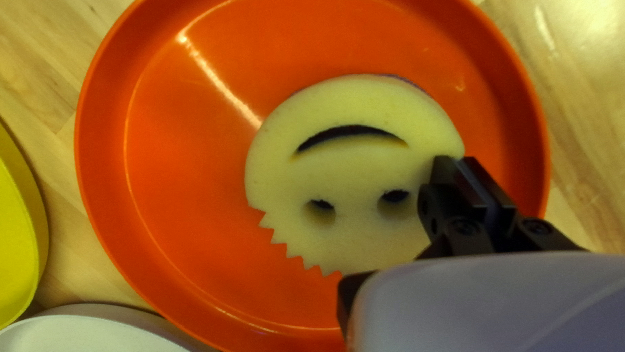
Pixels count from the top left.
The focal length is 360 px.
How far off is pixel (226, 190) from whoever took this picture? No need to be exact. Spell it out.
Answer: twenty-two centimetres
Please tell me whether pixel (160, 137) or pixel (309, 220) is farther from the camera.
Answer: pixel (160, 137)
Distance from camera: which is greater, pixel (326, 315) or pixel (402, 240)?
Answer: pixel (326, 315)
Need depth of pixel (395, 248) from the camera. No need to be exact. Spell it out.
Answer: seventeen centimetres
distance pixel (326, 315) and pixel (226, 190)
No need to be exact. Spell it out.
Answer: eleven centimetres
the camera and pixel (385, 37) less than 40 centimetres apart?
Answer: yes
